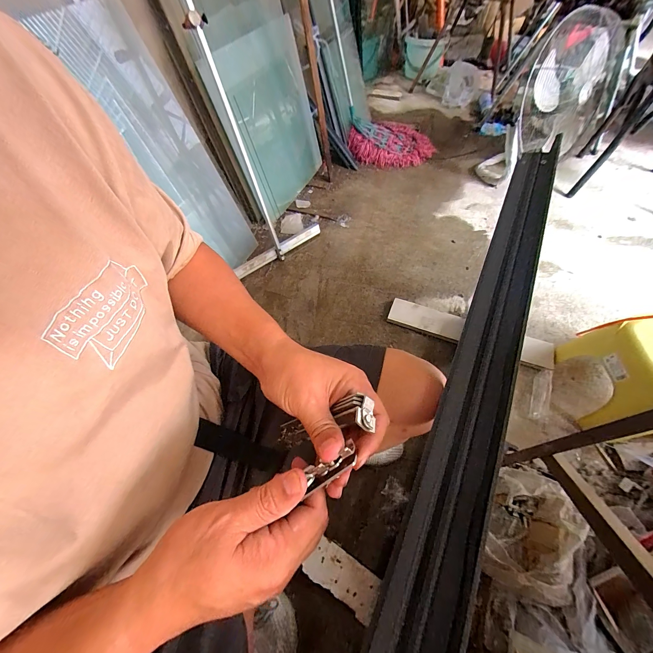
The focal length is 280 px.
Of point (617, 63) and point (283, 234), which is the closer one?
point (283, 234)

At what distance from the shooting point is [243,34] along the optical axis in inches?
42.44

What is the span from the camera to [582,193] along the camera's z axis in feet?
4.379

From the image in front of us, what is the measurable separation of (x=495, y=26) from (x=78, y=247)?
8.989ft

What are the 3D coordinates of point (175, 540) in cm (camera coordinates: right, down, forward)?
(-10.6, 15.1, 19.6)

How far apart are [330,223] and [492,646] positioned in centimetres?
138.2

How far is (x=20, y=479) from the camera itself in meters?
0.197

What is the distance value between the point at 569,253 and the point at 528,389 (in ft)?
2.329

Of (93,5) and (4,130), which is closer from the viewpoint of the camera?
(4,130)

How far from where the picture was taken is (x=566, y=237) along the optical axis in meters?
1.238

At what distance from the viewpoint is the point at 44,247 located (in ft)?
0.576

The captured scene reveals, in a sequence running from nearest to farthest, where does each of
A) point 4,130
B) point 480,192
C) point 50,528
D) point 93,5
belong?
point 4,130
point 50,528
point 93,5
point 480,192

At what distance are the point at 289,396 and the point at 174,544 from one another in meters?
0.129

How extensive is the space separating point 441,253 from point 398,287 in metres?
0.270

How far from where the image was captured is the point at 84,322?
0.209 meters

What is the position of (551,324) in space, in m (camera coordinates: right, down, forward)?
(0.814, -0.006, 1.006)

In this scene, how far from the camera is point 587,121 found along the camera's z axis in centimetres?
141.9

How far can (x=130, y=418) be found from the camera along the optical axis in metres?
0.270

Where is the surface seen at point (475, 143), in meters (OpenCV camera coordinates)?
(0.852, -1.050, 1.597)

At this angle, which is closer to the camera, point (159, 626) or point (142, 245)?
point (159, 626)

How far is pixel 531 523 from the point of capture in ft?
2.104

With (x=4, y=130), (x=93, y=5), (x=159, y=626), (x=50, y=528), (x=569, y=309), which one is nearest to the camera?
(x=4, y=130)

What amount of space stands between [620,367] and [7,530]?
1136mm
